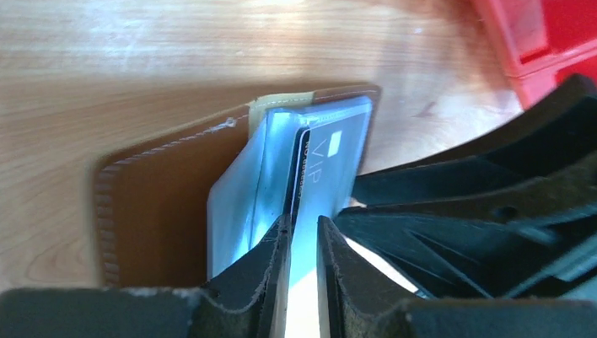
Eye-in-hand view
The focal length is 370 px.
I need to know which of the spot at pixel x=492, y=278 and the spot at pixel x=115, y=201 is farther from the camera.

The spot at pixel x=492, y=278 is farther.

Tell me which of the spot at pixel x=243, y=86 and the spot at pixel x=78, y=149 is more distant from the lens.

The spot at pixel x=243, y=86, it's more distant.

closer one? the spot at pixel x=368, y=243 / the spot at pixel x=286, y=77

That's the spot at pixel x=286, y=77.

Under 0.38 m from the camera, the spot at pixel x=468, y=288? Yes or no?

Yes

